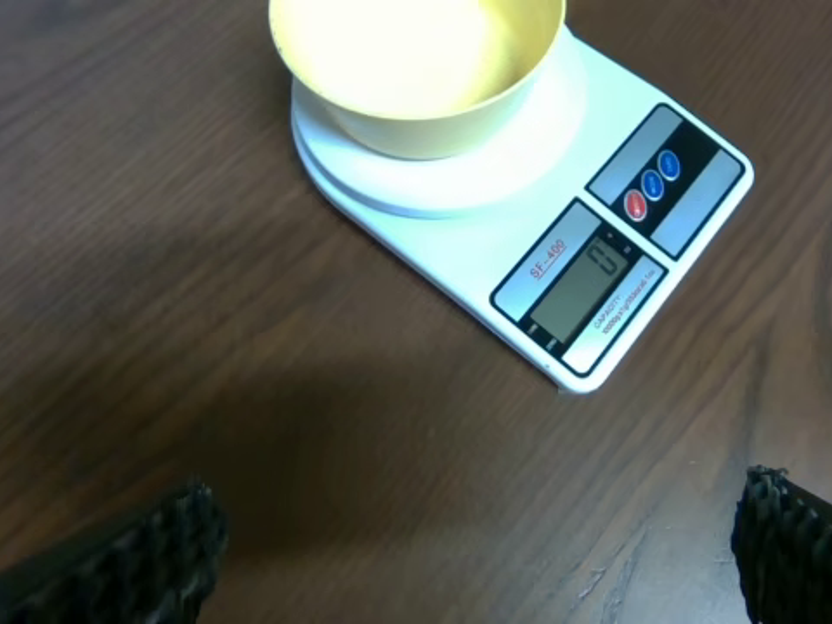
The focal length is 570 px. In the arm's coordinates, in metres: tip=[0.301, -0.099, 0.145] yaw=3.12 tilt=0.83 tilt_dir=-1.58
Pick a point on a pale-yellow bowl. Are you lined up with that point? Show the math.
Pale-yellow bowl: at (418, 68)
Going straight down, the gripper lands at: (482, 524)
Gap right in the picture: about -0.030 m
Gap up in the picture: about 0.198 m
Picture right, in the arm's axes = (cos(yaw), sin(yaw)) = (cos(3.12), sin(3.12)) = (-1.000, 0.022)
Picture up, in the arm's axes = (-sin(yaw), cos(yaw)) = (-0.022, -1.000)
Move = gap right * picture right + gap up * picture up = -0.030 * (-1.000, 0.022) + 0.198 * (-0.022, -1.000) = (0.026, -0.199) m
Target = tip + move = (0.301, -0.099) + (0.026, -0.199) = (0.327, -0.298) m
Length of the move = sqrt(0.026^2 + (-0.199)^2) = 0.201 m
Lined up (within 0.02 m)? 0.201 >= 0.02, so no
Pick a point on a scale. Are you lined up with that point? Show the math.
Scale: at (557, 224)
Going straight down, the gripper lands at: (482, 524)
Gap right in the picture: about 0.034 m
Gap up in the picture: about 0.130 m
Picture right, in the arm's axes = (cos(yaw), sin(yaw)) = (cos(3.12), sin(3.12)) = (-1.000, 0.022)
Picture up, in the arm's axes = (-sin(yaw), cos(yaw)) = (-0.022, -1.000)
Move = gap right * picture right + gap up * picture up = 0.034 * (-1.000, 0.022) + 0.130 * (-0.022, -1.000) = (-0.037, -0.129) m
Target = tip + move = (0.301, -0.099) + (-0.037, -0.129) = (0.264, -0.228) m
Length of the move = sqrt((-0.037)^2 + (-0.129)^2) = 0.134 m
Lined up (within 0.02 m)? 0.134 >= 0.02, so no
